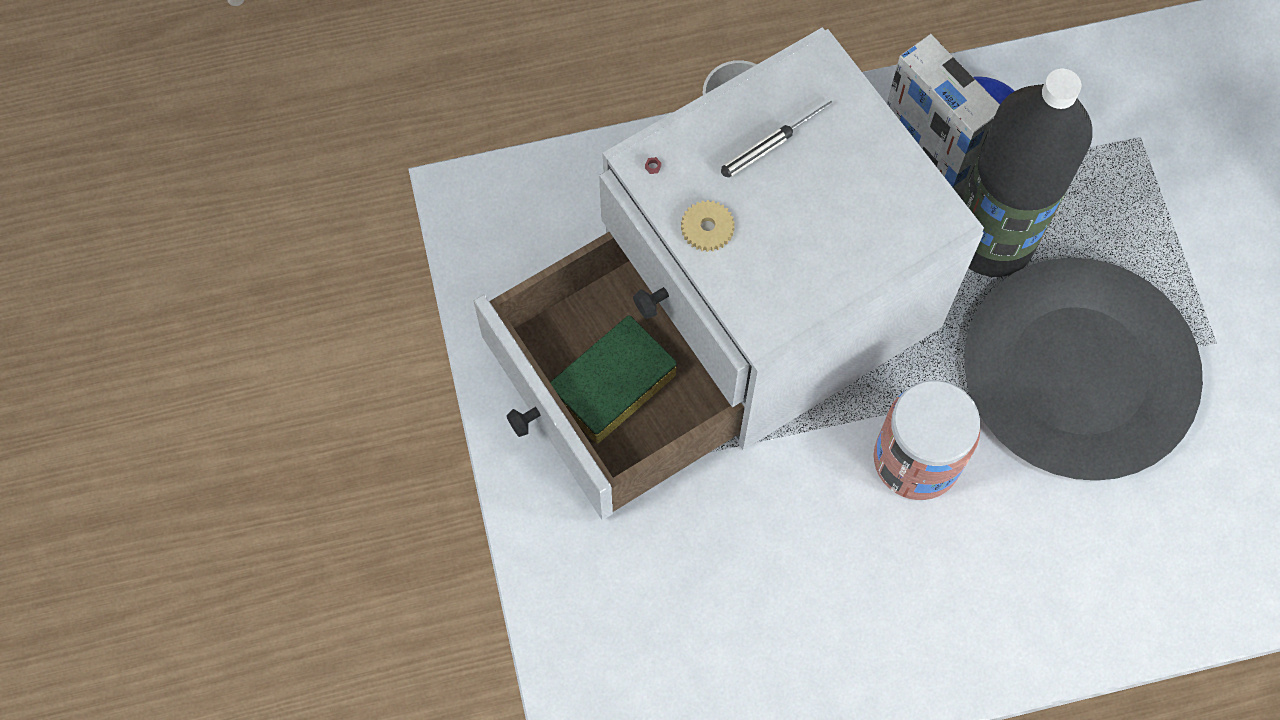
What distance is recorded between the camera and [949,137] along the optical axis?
162.9cm

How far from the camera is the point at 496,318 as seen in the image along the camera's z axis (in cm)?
159.7

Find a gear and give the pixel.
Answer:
(713, 216)

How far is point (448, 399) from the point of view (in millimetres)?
2497

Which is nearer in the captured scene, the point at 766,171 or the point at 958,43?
the point at 766,171

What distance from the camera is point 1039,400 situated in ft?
5.497

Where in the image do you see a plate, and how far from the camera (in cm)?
(1083, 369), 168.7 cm

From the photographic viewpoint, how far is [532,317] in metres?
1.698

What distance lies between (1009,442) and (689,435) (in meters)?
0.320

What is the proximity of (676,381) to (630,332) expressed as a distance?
0.224 feet

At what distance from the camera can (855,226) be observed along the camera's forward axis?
59.11 inches

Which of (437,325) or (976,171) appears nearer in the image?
(976,171)

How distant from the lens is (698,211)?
4.917 feet

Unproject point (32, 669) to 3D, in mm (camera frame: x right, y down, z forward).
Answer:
(-839, 427, 2359)

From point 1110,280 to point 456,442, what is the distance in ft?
3.542

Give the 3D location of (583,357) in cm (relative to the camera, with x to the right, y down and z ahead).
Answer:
(-5.5, -0.2, 164.7)

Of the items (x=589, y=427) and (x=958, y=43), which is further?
(x=958, y=43)

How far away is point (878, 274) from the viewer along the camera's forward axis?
4.873 ft

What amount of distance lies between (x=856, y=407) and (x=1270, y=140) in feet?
1.750
